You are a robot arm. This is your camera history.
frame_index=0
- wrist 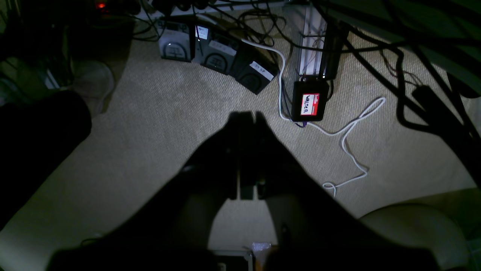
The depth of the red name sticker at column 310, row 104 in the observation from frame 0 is 69.5 cm.
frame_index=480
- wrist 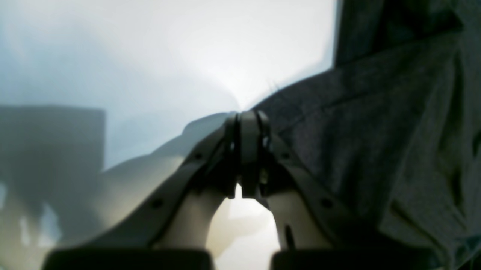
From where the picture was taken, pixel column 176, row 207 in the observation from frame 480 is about 6.1 cm away.
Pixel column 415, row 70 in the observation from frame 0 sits 73.5 cm from the camera.
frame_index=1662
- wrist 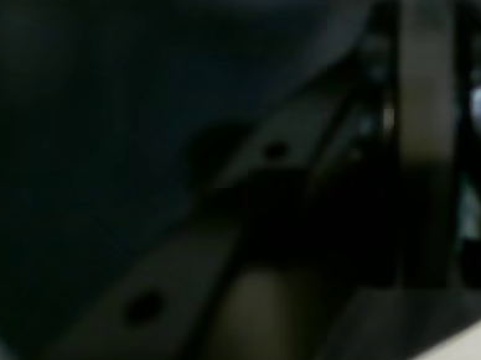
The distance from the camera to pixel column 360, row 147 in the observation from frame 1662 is 9.4 cm.
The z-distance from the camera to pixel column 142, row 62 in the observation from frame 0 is 69.3 cm.
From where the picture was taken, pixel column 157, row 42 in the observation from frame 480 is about 10.4 cm away.
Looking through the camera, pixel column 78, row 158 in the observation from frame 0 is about 94.1 cm away.
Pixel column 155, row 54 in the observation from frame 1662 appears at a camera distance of 20.0 cm.
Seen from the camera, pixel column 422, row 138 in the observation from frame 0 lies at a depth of 88.0 cm.
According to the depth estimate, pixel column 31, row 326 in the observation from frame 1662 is 22.7 cm from the camera.
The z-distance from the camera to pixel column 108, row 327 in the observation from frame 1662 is 6.8 cm.
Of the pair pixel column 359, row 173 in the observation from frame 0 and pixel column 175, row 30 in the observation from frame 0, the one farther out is pixel column 359, row 173 in the observation from frame 0.
